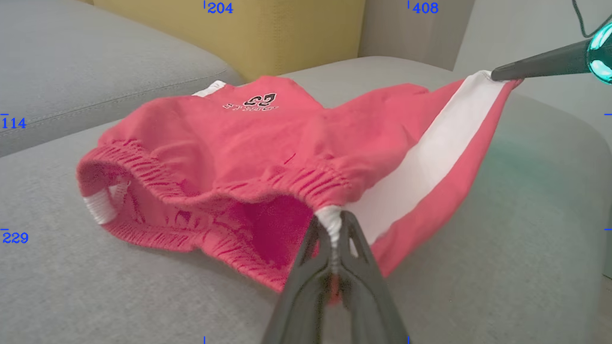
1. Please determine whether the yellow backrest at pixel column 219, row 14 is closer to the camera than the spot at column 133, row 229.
no
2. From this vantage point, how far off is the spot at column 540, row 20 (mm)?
Looking through the camera, the spot at column 540, row 20 is about 705 millimetres away.
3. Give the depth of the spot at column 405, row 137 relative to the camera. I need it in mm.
Looking through the camera, the spot at column 405, row 137 is about 213 millimetres away.
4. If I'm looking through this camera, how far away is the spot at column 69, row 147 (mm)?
From the viewpoint of this photo, the spot at column 69, row 147 is 298 millimetres away.
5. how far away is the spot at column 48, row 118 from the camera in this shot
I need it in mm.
From the viewpoint of this photo, the spot at column 48, row 118 is 441 millimetres away.
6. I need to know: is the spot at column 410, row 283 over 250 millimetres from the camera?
no
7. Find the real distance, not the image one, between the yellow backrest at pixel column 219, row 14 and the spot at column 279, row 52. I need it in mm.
The vector from the yellow backrest at pixel column 219, row 14 to the spot at column 279, row 52 has a length of 169 millimetres.
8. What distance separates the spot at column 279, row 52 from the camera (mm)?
Along the camera's viewing axis, the spot at column 279, row 52 is 635 millimetres out.
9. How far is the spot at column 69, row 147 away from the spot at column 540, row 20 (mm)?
The straight-line distance between the spot at column 69, row 147 and the spot at column 540, row 20 is 992 millimetres.
